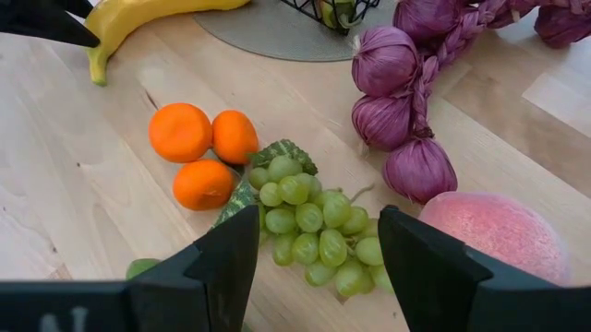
Q: Range to pixel x=354, y=279?
A. 8.5 cm
B. 18.2 cm
A: B
Q: Range to pixel x=324, y=238?
A. 11.3 cm
B. 18.7 cm
C. 4.1 cm
D. 6.8 cm
A: B
Q: Range to pixel x=193, y=108?
A. 42.3 cm
B. 11.9 cm
C. 79.9 cm
D. 22.4 cm
A: D
Q: Range to pixel x=377, y=51?
A. 19.7 cm
B. 5.3 cm
C. 10.2 cm
D. 38.0 cm
A: A
Q: Range to pixel x=48, y=140?
A. 13.0 cm
B. 28.3 cm
A: B
